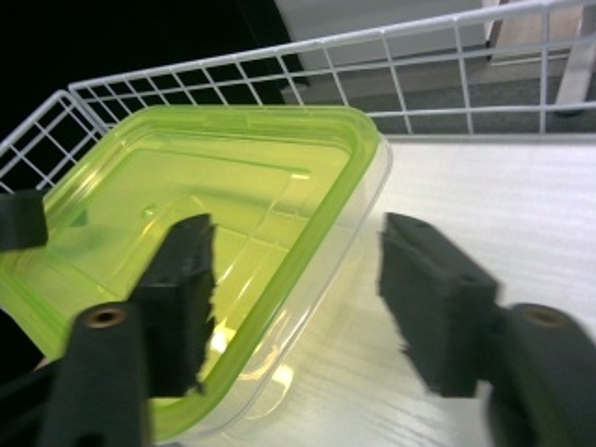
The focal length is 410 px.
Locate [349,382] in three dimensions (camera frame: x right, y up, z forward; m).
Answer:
(0.039, -0.123, 0.317)

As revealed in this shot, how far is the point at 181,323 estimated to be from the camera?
77 millimetres

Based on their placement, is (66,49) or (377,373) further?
(66,49)

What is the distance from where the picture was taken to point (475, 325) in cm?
7.6

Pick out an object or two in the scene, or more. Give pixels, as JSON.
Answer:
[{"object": "lid", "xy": [177, 203]}]

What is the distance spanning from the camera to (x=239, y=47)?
42.09 inches

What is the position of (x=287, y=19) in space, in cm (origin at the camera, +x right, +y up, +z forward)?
(-3.7, 70.6, 139.6)

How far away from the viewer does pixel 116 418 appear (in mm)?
49

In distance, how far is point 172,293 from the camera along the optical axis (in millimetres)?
75

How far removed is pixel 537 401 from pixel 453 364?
2.0 cm

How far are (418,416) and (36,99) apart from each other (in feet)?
3.342

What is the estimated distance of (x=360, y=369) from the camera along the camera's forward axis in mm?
320

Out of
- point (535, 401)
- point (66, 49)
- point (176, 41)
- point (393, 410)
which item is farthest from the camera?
point (176, 41)

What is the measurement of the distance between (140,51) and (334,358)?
1013 mm

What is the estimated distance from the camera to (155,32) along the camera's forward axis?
1055 mm

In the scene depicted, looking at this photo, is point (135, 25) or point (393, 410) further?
point (135, 25)

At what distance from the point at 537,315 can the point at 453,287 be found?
0.014 meters

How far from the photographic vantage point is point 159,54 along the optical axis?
1.083 metres
